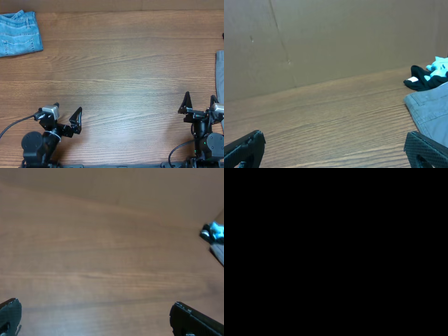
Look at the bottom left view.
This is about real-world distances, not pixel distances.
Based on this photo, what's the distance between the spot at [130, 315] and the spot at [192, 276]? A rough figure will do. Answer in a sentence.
The 3D distance between the spot at [130, 315] and the spot at [192, 276] comes to 11 inches.
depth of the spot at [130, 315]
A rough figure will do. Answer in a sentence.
From the viewpoint of this photo, the spot at [130, 315] is 12 inches away.
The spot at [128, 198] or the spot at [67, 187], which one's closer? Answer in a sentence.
In the comparison between the spot at [67, 187] and the spot at [128, 198], the closer to the camera is the spot at [67, 187].
